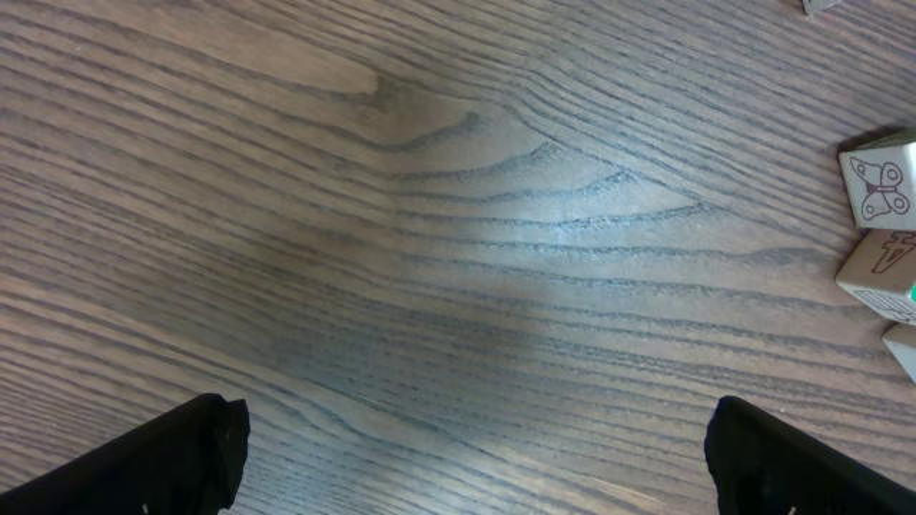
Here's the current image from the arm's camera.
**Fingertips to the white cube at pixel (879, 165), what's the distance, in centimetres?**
roughly 17.6 centimetres

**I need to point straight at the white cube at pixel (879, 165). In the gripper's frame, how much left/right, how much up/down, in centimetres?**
14.8 centimetres to the right, 3.1 centimetres up

